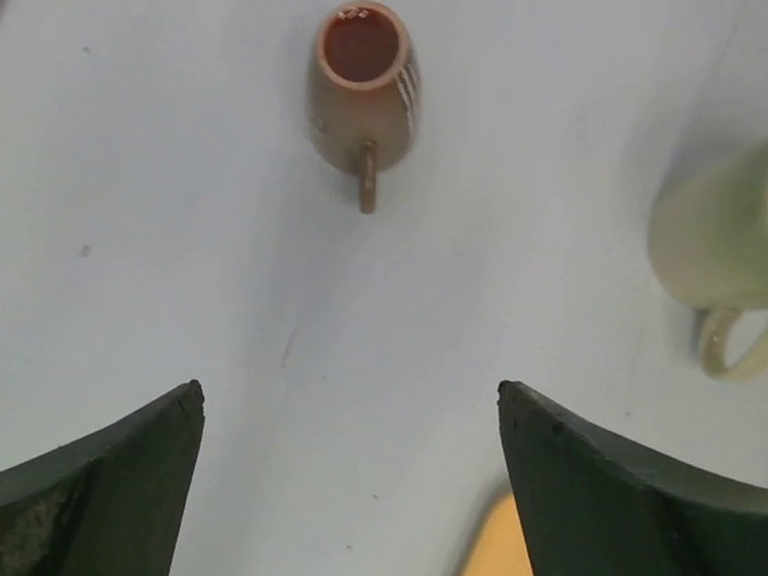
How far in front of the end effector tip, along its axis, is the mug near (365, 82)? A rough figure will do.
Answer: 0.16 m
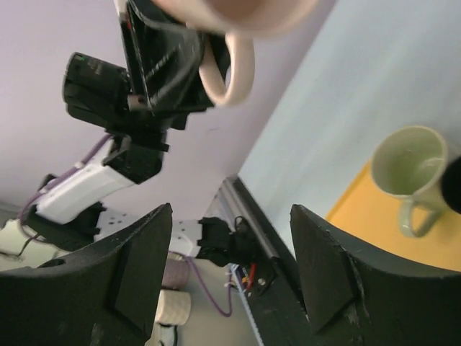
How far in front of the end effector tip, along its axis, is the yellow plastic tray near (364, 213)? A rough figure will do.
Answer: 0.15 m
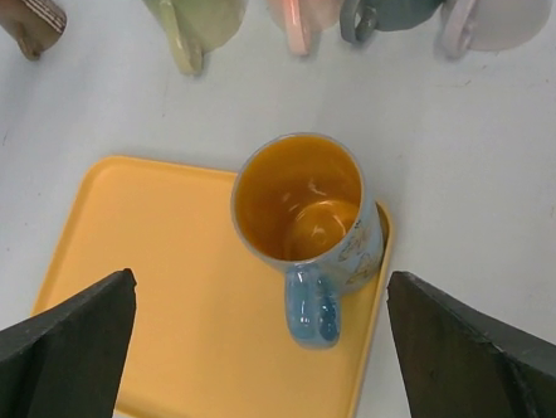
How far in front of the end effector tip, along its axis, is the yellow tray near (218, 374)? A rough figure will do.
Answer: 0.08 m
